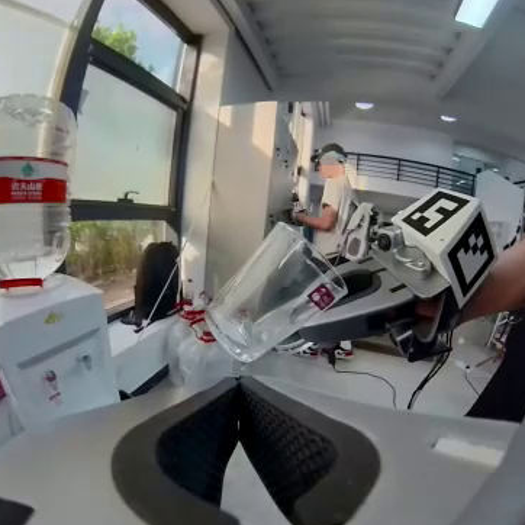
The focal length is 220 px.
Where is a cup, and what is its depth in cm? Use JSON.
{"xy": [287, 283], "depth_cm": 15.9}
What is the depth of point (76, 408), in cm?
49.7
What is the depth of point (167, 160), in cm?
145.8
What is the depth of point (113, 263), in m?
1.366
